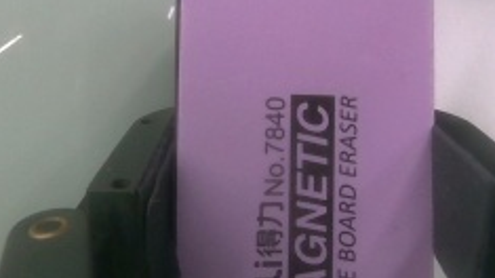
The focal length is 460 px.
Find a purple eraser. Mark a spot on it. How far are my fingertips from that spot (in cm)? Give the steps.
Where the fingertips would meet: at (292, 144), depth ≈ 11.4 cm
Purple eraser: at (306, 30), depth ≈ 7.9 cm
Ahead = object depth - fingertip depth = 7.9 - 11.4 = -3.5 cm
Right of the fingertips ≈ 0.0 cm
Down from the fingertips ≈ -2.2 cm
Distance = √(ahead² + right² + down²) = √((-3.5)² + 0.0² + (-2.2)²) = 4.1 cm
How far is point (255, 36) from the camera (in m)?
0.078
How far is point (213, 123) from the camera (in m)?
0.075
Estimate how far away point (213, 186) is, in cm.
7.4
